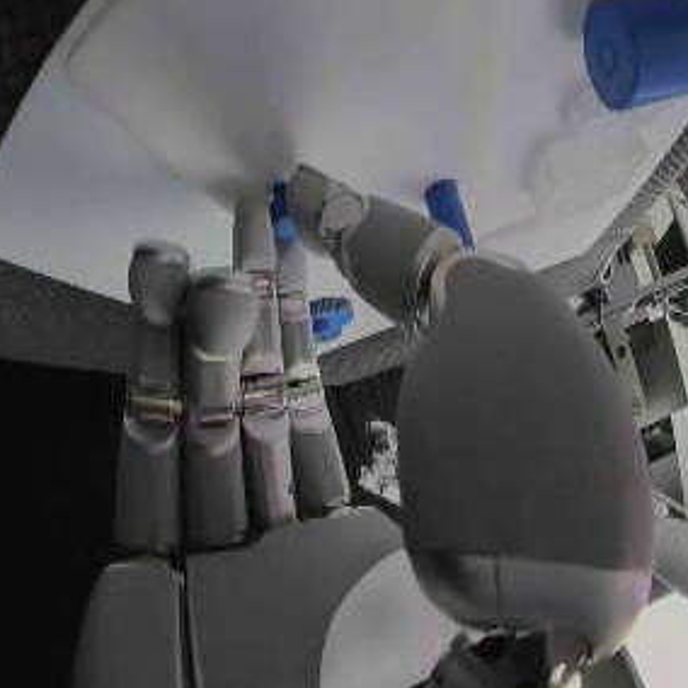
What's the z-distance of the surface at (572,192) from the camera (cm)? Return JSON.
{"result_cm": 17.0}

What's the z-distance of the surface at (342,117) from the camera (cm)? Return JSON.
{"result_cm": 10.2}

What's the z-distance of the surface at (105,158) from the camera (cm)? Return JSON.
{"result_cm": 9.1}

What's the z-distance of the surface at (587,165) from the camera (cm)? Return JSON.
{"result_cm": 14.9}

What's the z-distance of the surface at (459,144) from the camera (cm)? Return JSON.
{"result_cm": 12.5}

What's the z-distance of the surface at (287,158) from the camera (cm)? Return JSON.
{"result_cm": 11.4}

